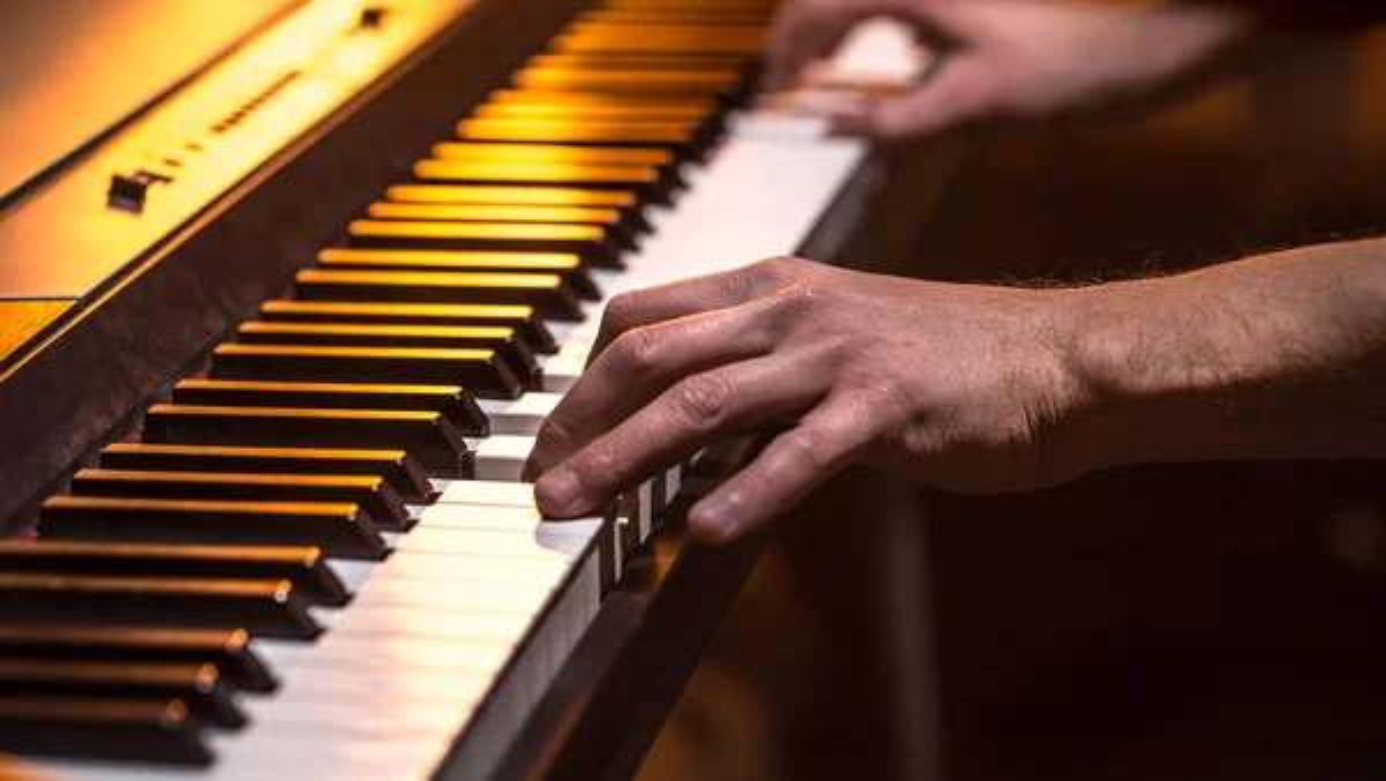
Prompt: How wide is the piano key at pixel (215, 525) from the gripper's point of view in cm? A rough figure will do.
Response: 1 cm

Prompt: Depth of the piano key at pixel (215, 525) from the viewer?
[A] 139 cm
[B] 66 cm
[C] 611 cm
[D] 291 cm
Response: B

